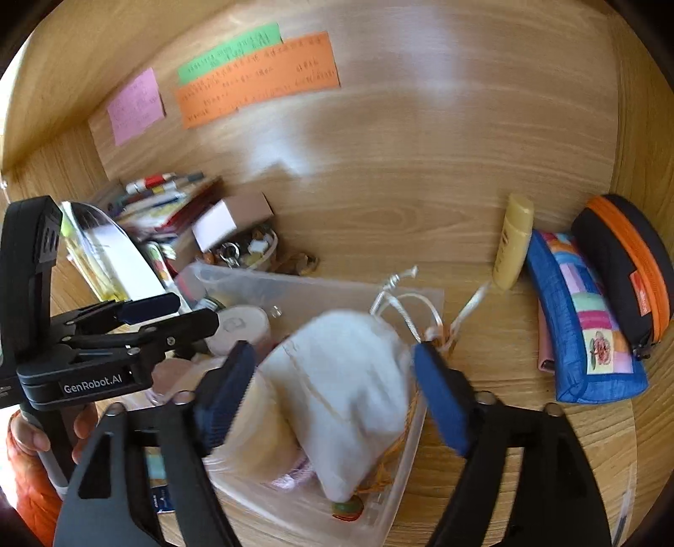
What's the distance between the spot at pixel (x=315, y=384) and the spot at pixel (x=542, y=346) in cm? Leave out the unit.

20.4

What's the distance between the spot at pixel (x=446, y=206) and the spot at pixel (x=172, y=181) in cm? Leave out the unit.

33.0

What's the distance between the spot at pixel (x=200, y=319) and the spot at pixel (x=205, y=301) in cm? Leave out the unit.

12.2

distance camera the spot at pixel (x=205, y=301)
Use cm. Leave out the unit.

25.5

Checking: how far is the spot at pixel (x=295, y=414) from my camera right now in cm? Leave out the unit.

12.6

